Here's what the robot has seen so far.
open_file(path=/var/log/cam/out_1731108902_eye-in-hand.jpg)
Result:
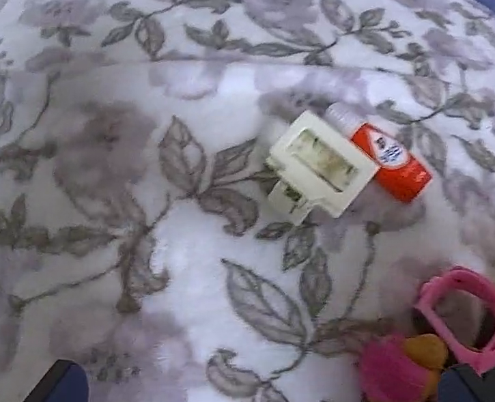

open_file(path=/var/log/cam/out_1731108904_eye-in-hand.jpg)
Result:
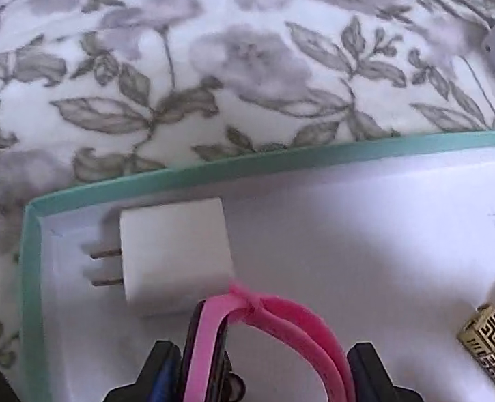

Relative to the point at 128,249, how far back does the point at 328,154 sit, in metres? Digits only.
0.033
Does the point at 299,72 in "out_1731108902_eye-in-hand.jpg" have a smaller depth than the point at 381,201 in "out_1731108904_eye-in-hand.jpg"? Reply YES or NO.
NO.
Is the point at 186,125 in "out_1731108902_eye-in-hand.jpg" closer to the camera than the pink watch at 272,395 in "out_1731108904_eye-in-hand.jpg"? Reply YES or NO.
NO.
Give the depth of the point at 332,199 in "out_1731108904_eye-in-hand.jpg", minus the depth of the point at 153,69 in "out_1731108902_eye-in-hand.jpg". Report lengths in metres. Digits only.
-0.042
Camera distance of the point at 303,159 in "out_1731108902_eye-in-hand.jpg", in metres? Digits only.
0.219
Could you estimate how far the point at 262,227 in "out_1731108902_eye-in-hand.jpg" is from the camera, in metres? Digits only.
0.221
